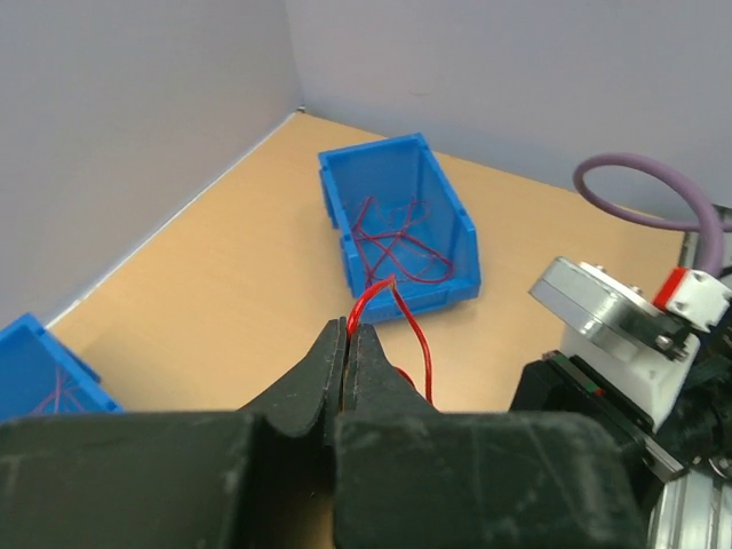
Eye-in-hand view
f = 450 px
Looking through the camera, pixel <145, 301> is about 0.618 m away.
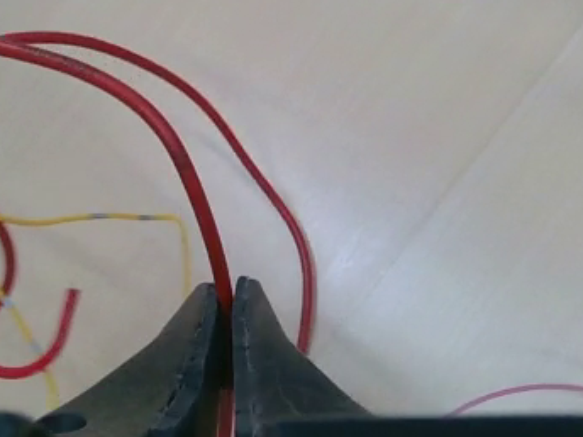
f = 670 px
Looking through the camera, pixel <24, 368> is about 0.239 m away.
